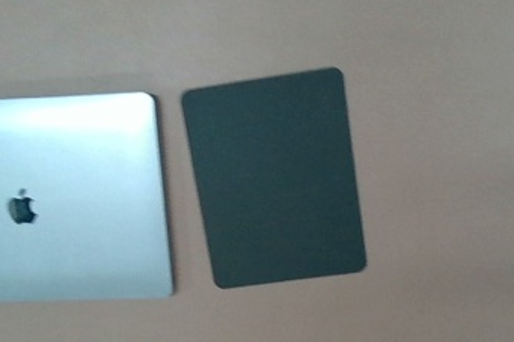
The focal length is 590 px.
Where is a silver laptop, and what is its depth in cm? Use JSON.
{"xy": [14, 198], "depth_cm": 60.5}
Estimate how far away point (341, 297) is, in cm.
62.4
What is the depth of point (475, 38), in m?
0.558
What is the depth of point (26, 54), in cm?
57.9
